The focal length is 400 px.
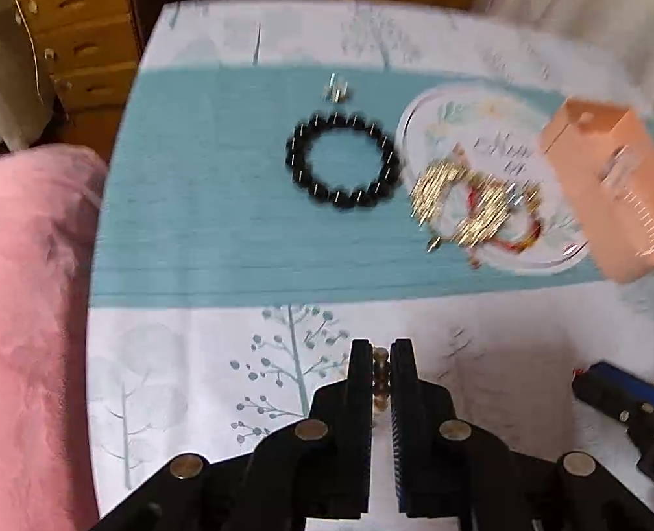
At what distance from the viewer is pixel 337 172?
294 mm

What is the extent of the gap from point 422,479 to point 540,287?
0.243 m

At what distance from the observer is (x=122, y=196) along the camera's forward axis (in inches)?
10.65

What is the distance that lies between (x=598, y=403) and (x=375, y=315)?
0.146 metres

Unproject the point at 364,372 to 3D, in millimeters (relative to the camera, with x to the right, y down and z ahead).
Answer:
(11, 32, 115)

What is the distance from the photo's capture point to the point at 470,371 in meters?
0.242

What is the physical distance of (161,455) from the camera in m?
0.206

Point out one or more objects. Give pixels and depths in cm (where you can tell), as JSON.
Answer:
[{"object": "gold beaded chain", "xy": [379, 377]}, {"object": "peach box", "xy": [621, 189]}, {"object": "black bead bracelet", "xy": [342, 166]}, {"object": "small star charm", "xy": [336, 92], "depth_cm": 31.9}]

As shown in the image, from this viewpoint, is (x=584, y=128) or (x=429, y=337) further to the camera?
(x=584, y=128)

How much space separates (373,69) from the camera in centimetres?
34.8

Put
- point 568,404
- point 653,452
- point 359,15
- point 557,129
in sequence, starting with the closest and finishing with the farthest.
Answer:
point 653,452
point 568,404
point 557,129
point 359,15

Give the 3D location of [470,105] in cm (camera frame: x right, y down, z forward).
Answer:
(13.4, -15.3, 34.2)

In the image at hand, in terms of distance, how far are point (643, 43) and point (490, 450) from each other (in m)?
0.678

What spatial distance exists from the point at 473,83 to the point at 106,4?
909 mm

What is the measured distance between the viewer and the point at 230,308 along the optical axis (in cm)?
24.6

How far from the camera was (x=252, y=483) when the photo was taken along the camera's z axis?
2.80 inches

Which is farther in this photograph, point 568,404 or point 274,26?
point 274,26

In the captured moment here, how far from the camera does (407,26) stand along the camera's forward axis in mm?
389
